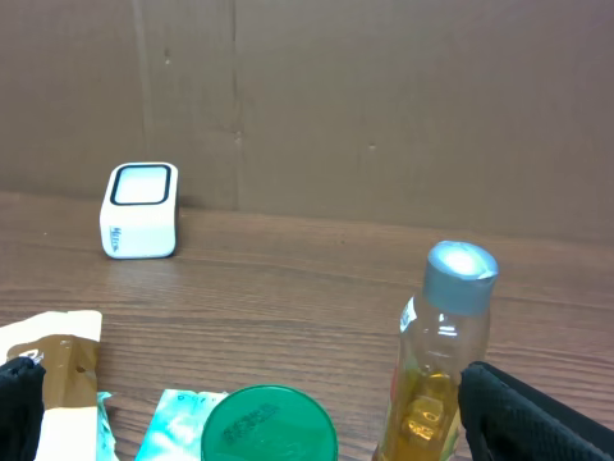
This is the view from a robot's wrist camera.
Looking at this frame, should the TCP go left to align with the white label seen at (408, 315)? Format: JSON
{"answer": false}
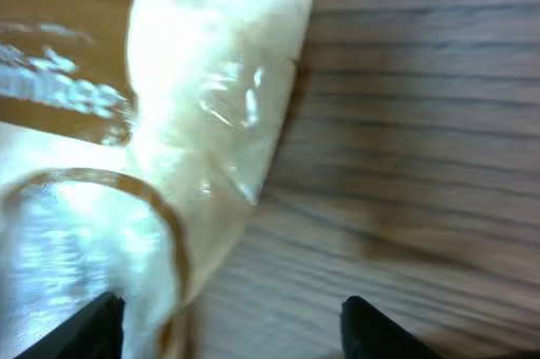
Looking at this frame, should the TCP go left to align with the packet seen at (92, 150)? Format: JSON
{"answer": true}
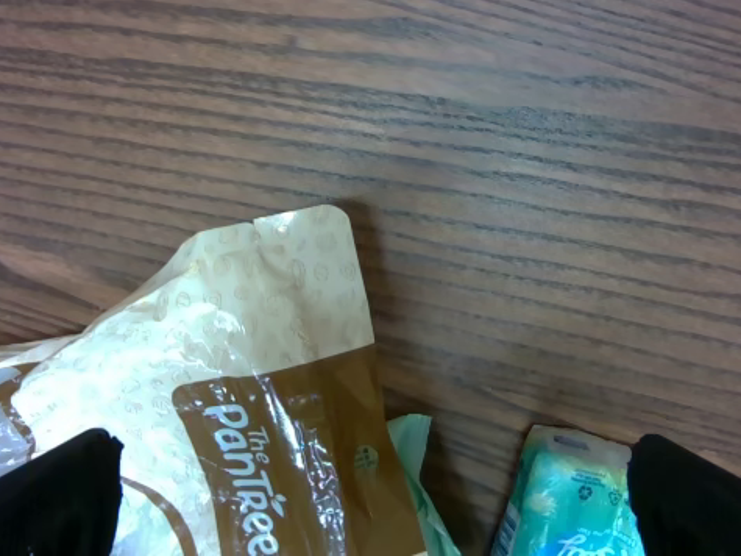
Looking at this frame, should the TCP go left to align with the packet seen at (570, 517)? Format: JSON
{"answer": false}
